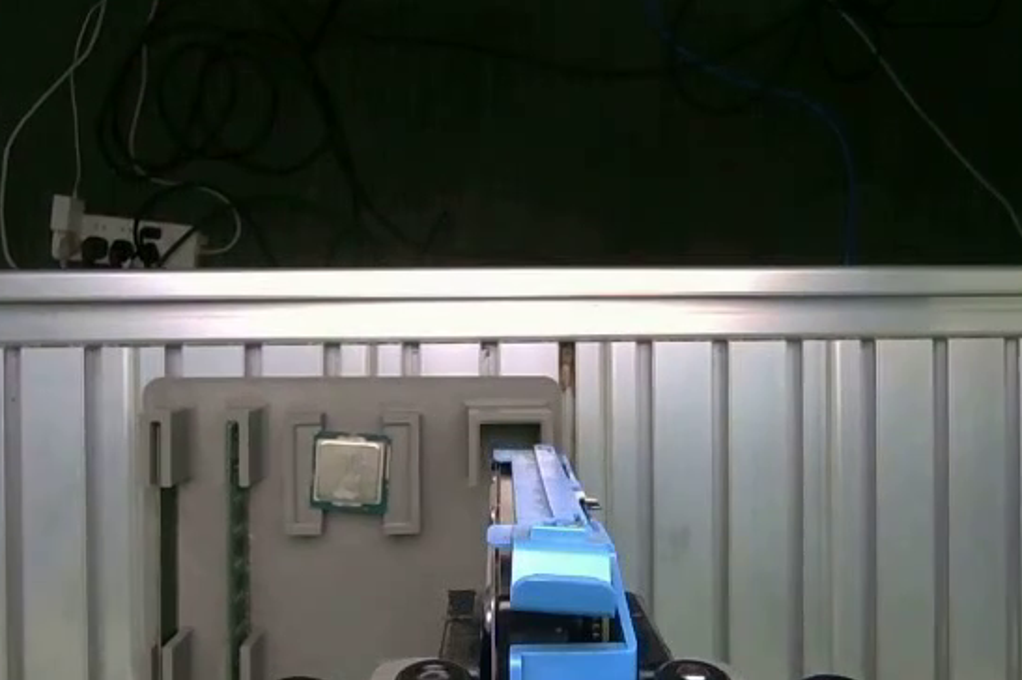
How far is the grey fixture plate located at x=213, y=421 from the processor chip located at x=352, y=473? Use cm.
7.3 centimetres
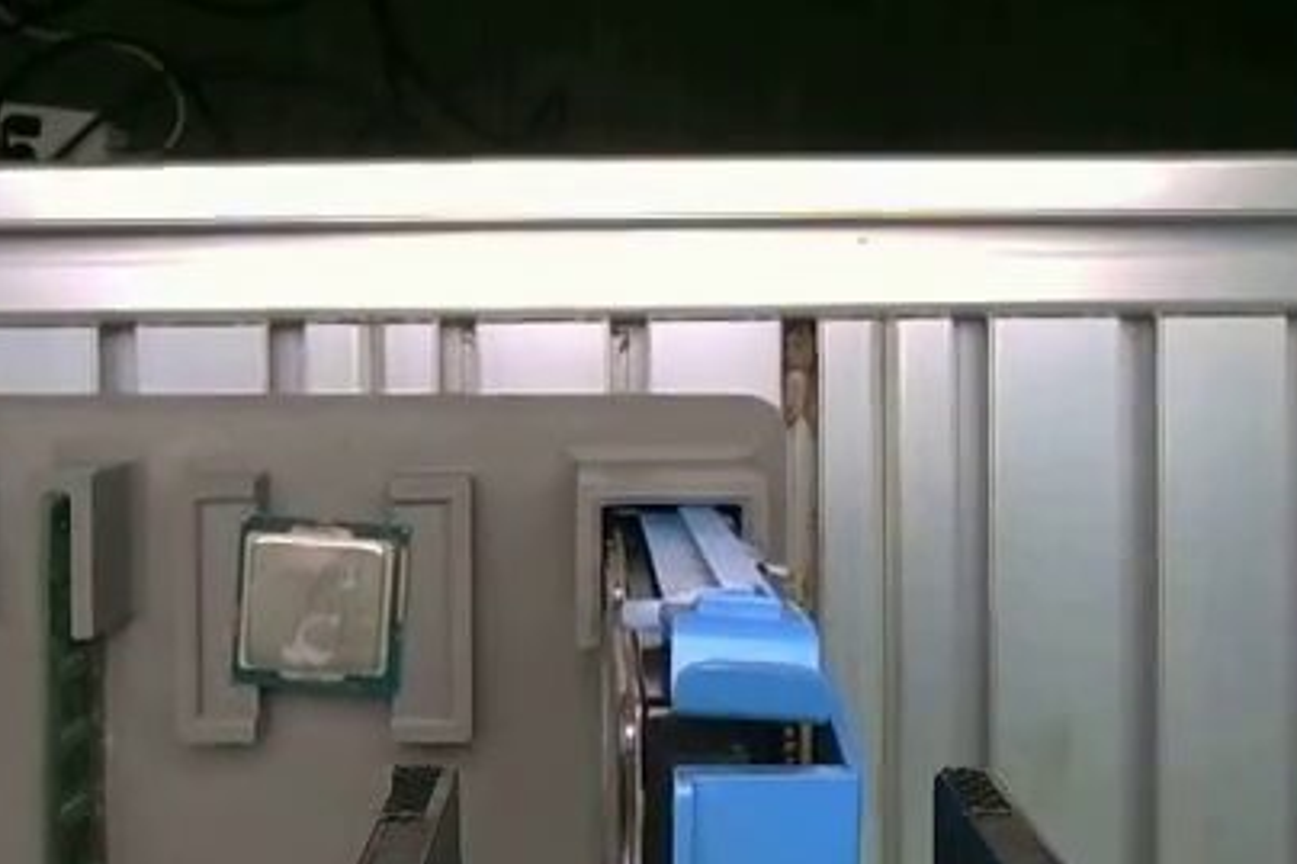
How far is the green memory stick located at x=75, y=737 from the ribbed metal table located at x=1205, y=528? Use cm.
25.9 centimetres
